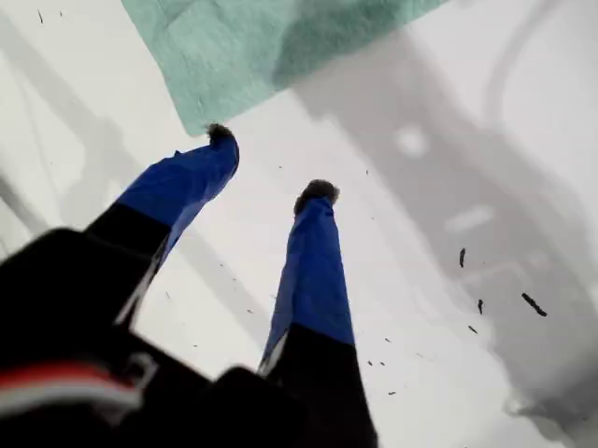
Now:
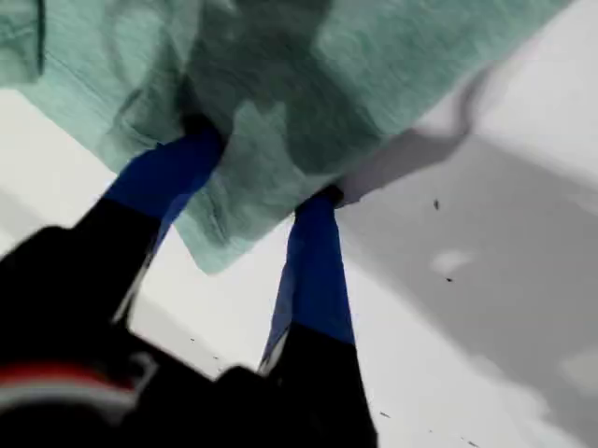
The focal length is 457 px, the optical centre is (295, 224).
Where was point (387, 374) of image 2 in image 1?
[366, 291]
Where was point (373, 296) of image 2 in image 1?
[364, 229]
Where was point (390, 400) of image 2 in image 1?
[366, 314]
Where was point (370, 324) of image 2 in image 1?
[360, 251]
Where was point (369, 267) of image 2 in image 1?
[364, 208]
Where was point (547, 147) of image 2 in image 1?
[457, 138]
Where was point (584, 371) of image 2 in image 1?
[478, 280]
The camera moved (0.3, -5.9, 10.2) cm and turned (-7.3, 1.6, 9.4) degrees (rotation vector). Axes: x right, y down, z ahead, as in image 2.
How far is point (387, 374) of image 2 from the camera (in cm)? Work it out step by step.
Same point in image 1: (366, 291)
Lens distortion: small
With the camera's turn undone = (366, 291) rotated by (7.3, -1.6, -9.4) degrees = (358, 221)
Disparity in y = 221 - 374 = -153 px
Pixels from centre = 221 - 224 = -3 px
Depth = (focal length · move down - pixels from centre · move ahead) / disparity = (457 · (-5.9) - (-3) · 10.2) / (-153) = (-2696.3 - (-30.6)) / (-153) = -2665.7 / (-153) = 17.4 cm
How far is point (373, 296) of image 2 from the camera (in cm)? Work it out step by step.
Same point in image 1: (364, 229)
Lens distortion: small
With the camera's turn undone = (364, 229) rotated by (7.3, -1.6, -9.4) degrees = (347, 160)
Disparity in y = 160 - 296 = -136 px
Pixels from centre = 160 - 224 = -64 px
Depth = (focal length · move down - pixels from centre · move ahead) / disparity = (457 · (-5.9) - (-64) · 10.2) / (-136) = (-2696.3 - (-652.8)) / (-136) = -2043.5 / (-136) = 15.0 cm
